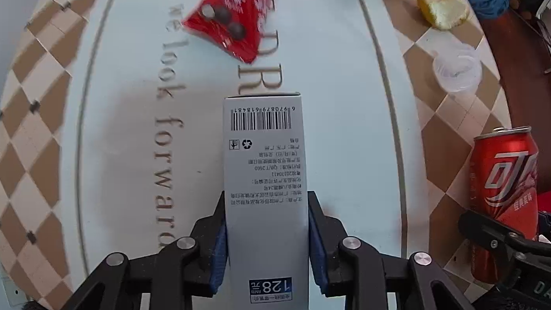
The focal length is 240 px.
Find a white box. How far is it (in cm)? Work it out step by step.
Location: (264, 138)
Edges: (225, 209), (307, 205)
Span in pixels = √((307 − 225)² + (209 − 205)²) = 82 px
Physical span ≈ 3.3 cm
Depth = focal length × physical span / span in pixels = 240 × 3.3 / 82 = 9.7 cm
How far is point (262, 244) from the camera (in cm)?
9.0
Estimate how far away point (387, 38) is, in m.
0.17
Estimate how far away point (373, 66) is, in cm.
15.9
